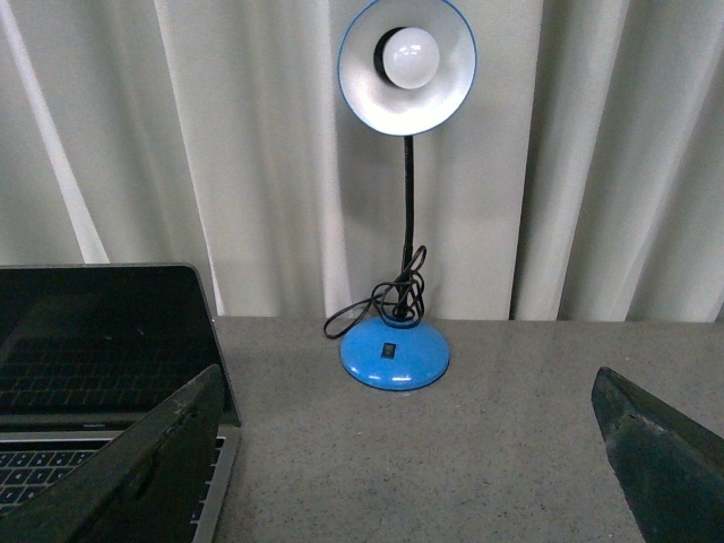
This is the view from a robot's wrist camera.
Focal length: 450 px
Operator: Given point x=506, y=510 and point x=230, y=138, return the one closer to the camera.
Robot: point x=506, y=510
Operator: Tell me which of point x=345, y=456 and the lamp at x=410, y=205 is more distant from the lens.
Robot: lamp at x=410, y=205
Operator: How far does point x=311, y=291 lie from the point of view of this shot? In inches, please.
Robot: 26.5
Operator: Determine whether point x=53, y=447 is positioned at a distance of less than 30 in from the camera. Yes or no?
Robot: Yes
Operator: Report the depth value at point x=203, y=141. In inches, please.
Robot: 20.7
